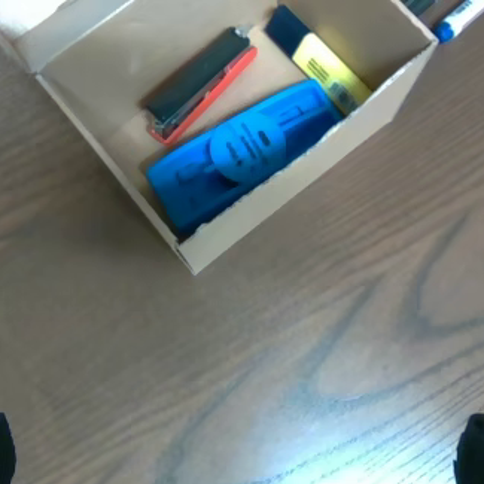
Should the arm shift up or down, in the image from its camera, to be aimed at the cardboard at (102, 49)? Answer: up
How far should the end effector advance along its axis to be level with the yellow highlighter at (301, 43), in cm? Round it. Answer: approximately 33 cm
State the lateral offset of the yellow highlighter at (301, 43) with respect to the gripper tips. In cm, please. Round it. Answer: 5 cm to the right
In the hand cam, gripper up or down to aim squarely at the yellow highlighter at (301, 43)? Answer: up
